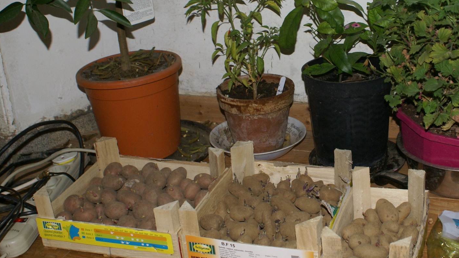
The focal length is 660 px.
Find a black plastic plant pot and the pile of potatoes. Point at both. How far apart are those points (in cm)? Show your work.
Black plastic plant pot: pixel (349, 117), depth: about 154.7 cm
Pile of potatoes: pixel (134, 195), depth: about 141.9 cm
Difference across the image: about 50.2 cm
Depth difference = 154.7 - 141.9 = 12.8 cm
Straight-line distance = sqrt(difference across the image^2 + depth difference^2) = sqrt(50.2^2 + 12.8^2) = 51.8 cm
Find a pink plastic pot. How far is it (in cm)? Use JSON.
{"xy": [451, 147], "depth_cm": 141.5}
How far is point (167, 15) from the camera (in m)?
1.916
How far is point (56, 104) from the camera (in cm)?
183.2
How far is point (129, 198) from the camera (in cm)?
141.1
